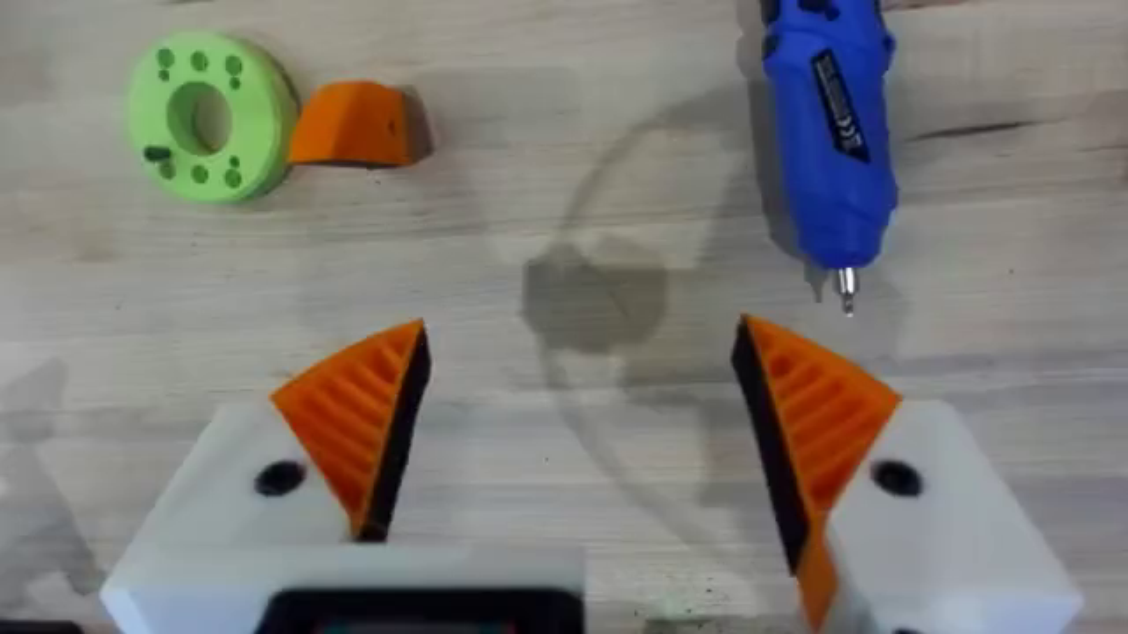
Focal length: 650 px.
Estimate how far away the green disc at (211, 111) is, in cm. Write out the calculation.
Real span ≈ 8.6 cm
Opposite edges: (193, 200), (226, 38)
Span in the image = √((226 - 193)² + (200 - 38)²) = 165 px
Distance = focal length · real span / span in the image = 650 · 8.6 / 165 = 33.9 cm
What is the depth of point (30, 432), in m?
0.415
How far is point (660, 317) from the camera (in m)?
0.345
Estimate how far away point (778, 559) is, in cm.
36.1
